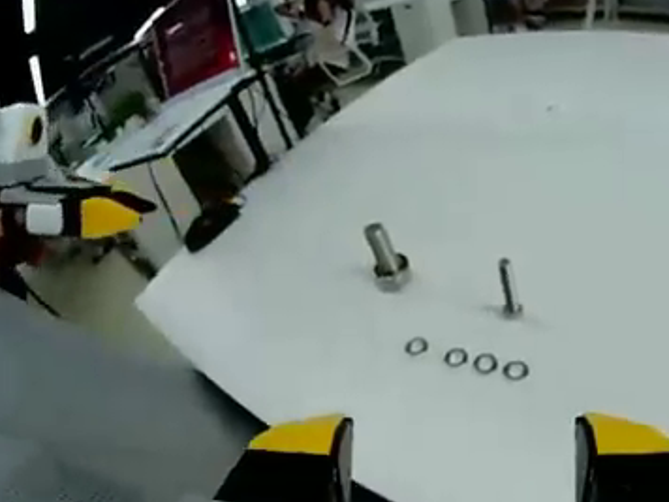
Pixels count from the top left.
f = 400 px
For the log: distance between the surface at x=534, y=4 and the threaded stud near x=508, y=288? Reply in plain English. Answer: About 4.82 m.
For the log: distance between the surface at x=502, y=119 and the surface at x=186, y=237? Reply in plain English. Answer: About 0.55 m.
For the log: distance between the surface at x=239, y=166 and the surface at x=200, y=177? Reply in plain English. Answer: About 0.28 m.
For the log: distance between the surface at x=641, y=262 and the surface at x=536, y=8? Reply in plain English. Answer: About 4.79 m.
How much distance separates the camera from the threaded stud near x=508, y=288? Reply in plain English. Answer: Looks like 0.28 m.
Which of the surface at x=239, y=166 and the surface at x=534, y=4 is at the greater distance from the camera? Reply in plain English. Answer: It would be the surface at x=534, y=4.
When you look at this picture and think about how far things are from the camera, which would you say is nearer, the surface at x=536, y=8 or the surface at x=641, y=262? Reply in plain English. Answer: The surface at x=641, y=262 is closest.
Which is closer: the surface at x=200, y=177, the surface at x=186, y=237? Reply in plain English. Answer: The surface at x=186, y=237 is closer to the camera.
